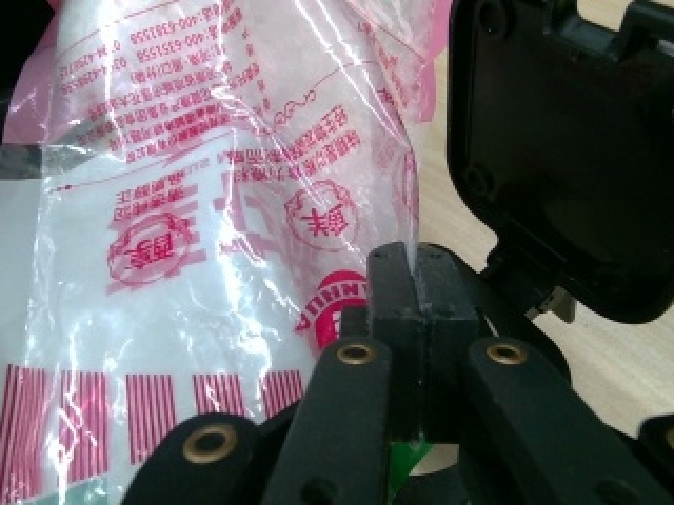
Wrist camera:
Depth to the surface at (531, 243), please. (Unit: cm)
12.8 cm.
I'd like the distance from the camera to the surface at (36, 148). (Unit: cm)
14.1 cm.
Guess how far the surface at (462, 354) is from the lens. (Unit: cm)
7.8 cm.
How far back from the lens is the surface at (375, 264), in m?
0.096 m.
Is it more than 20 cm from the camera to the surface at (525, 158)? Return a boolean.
False
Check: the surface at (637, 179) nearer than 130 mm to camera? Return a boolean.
True
